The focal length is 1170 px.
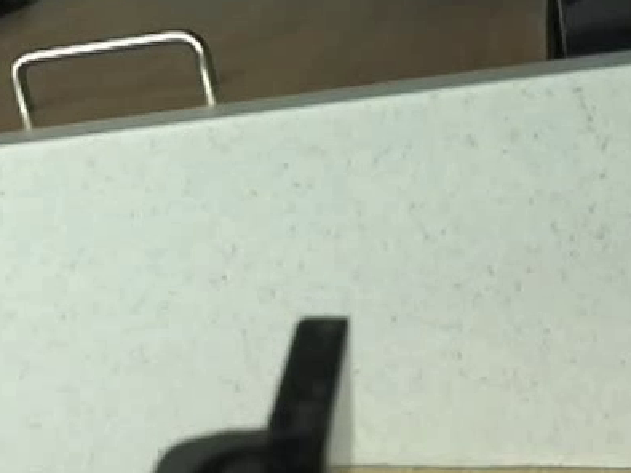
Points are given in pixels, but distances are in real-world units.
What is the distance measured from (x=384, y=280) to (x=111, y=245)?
0.123 m

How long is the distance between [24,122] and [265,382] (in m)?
0.224

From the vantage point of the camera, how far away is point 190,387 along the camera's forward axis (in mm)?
557

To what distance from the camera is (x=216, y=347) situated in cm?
54.6

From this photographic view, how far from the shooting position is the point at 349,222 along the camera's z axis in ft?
1.671

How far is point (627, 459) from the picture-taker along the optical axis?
1.730 ft

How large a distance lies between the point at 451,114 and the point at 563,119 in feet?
0.151

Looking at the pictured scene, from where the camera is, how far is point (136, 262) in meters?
0.537

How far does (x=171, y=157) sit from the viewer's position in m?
0.513

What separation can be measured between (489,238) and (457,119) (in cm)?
5.5

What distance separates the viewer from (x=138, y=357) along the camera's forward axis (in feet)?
1.821

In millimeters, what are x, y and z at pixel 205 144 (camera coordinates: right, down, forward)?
(-46, -39, 507)

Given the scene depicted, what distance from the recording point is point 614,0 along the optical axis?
535 mm

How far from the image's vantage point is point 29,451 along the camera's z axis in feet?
1.926

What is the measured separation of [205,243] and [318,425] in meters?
0.403

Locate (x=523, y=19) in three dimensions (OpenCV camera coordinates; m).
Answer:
(0.117, -0.122, 0.650)

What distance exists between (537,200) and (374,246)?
0.074 meters

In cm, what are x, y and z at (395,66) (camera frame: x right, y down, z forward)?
(4.1, -8.5, 58.3)
